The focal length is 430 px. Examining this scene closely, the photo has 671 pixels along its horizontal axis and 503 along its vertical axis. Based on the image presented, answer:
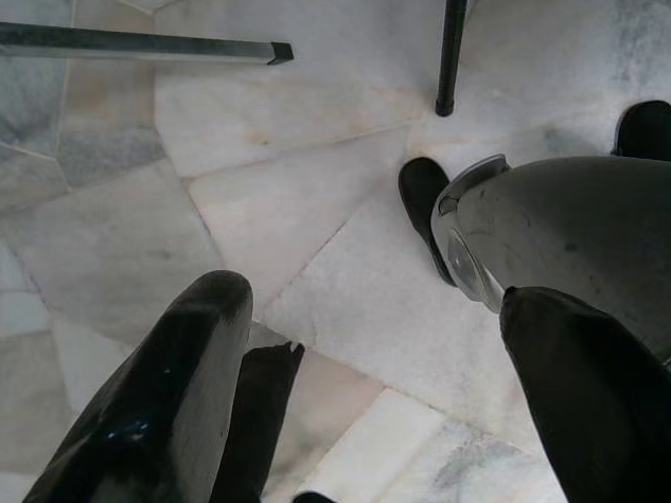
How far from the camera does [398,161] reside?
0.611 m

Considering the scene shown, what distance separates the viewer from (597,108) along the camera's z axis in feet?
1.876

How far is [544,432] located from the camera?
0.280ft

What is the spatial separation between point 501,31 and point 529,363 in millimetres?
594

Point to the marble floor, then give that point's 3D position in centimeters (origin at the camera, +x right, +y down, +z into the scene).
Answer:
(262, 189), at (-10.8, -9.3, 64.0)

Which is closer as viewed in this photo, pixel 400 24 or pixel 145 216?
pixel 400 24

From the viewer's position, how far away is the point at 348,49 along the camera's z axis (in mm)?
588

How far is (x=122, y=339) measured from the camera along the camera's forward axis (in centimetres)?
71.8

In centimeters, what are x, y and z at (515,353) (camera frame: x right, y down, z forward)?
(4.1, 2.3, 9.8)

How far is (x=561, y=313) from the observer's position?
8.0 cm

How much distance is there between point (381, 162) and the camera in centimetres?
61.4

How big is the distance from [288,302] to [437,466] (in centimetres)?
36.0

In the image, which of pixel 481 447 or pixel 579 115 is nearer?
pixel 579 115

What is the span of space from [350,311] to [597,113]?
439 millimetres

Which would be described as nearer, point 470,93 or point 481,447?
point 470,93

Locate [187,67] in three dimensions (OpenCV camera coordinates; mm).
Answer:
(-212, -264, 615)

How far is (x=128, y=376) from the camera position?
0.199 ft

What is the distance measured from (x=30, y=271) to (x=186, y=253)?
271mm
